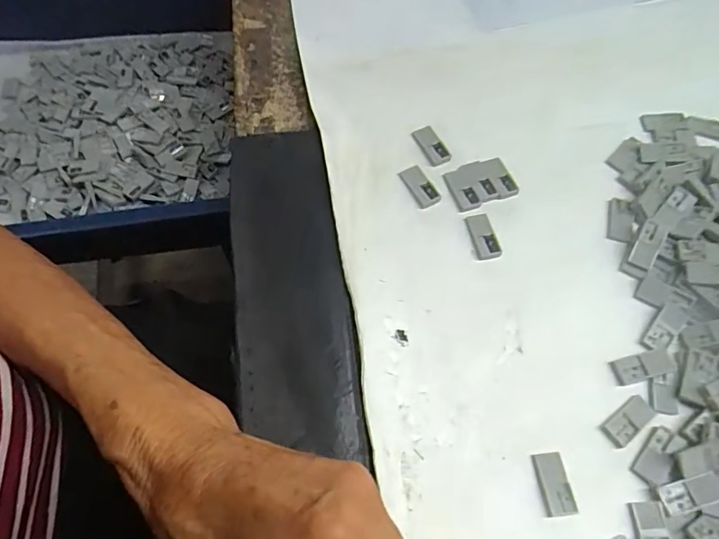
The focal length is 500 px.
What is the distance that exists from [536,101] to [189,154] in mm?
317

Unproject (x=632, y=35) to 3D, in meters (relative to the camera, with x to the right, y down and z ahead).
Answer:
(0.206, -0.177, 0.378)

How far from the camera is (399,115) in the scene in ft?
1.087

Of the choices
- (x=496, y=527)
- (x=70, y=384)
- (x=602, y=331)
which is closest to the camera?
(x=70, y=384)

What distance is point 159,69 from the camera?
536mm

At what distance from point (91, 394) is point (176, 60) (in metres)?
0.456

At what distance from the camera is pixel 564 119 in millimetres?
338

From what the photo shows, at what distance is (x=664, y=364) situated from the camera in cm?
26.4

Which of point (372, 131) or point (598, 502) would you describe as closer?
point (598, 502)

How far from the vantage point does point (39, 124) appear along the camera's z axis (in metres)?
0.514

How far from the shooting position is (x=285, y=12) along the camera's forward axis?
37.5 centimetres

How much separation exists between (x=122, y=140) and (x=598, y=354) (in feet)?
1.474

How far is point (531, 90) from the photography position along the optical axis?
346 mm

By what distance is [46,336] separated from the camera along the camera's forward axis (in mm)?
217

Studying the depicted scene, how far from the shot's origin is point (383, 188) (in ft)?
0.997

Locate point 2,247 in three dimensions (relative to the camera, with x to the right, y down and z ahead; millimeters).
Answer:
(-180, -11, 252)

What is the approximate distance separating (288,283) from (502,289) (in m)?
0.119

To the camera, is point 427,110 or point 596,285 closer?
point 596,285

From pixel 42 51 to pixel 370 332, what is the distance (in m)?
0.552

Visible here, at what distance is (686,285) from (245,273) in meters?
0.243

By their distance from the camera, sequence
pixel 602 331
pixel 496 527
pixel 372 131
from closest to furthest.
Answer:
1. pixel 496 527
2. pixel 602 331
3. pixel 372 131

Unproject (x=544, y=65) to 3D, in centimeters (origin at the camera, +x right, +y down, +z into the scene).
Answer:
(13.1, -14.5, 35.6)

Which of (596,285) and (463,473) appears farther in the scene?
(596,285)
